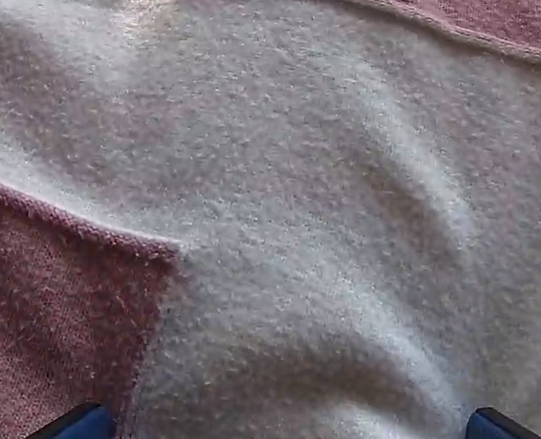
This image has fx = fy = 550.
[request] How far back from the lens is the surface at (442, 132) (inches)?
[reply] 6.3 inches.
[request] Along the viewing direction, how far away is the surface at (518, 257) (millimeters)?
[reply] 145 millimeters.
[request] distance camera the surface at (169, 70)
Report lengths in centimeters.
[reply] 17.5 centimeters.
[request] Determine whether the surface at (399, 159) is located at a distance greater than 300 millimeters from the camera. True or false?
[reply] False.
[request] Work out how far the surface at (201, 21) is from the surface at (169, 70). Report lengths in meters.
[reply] 0.023 meters.
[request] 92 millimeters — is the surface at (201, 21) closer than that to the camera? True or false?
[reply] False.
